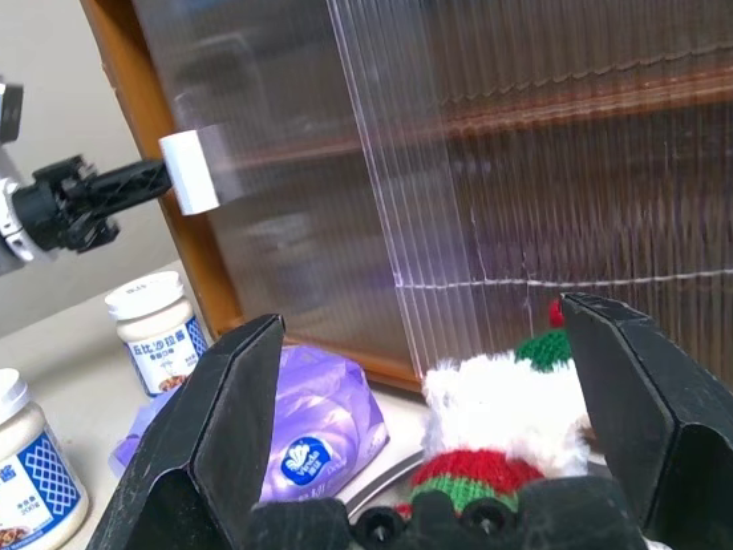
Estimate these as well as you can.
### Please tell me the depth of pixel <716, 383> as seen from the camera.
Measured from the camera, pixel <716, 383> is 71 millimeters away.

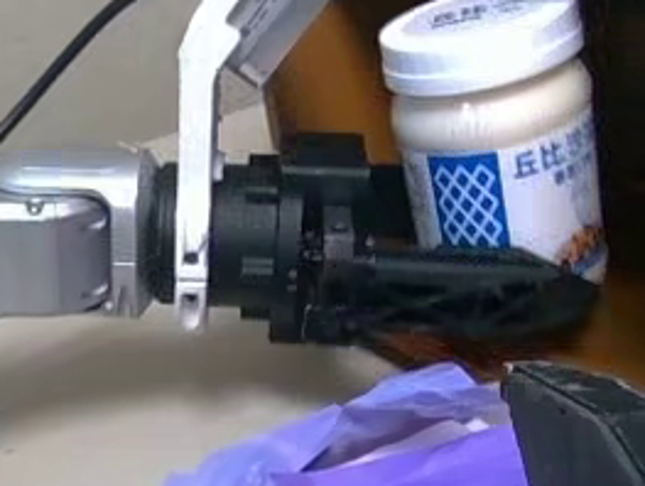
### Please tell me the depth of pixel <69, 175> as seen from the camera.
Measured from the camera, pixel <69, 175> is 287 millimeters away.

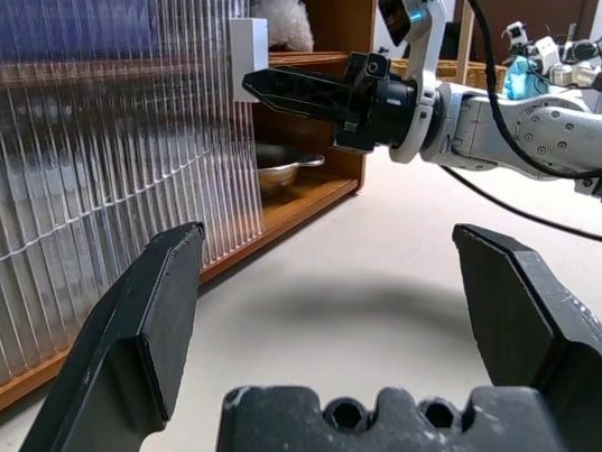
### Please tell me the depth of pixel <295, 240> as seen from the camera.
Measured from the camera, pixel <295, 240> is 416 millimeters away.

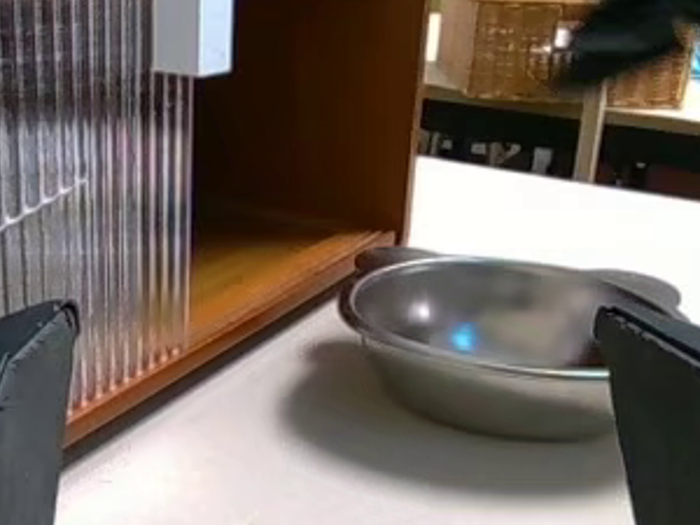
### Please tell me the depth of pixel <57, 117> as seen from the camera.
Measured from the camera, pixel <57, 117> is 283 millimeters away.

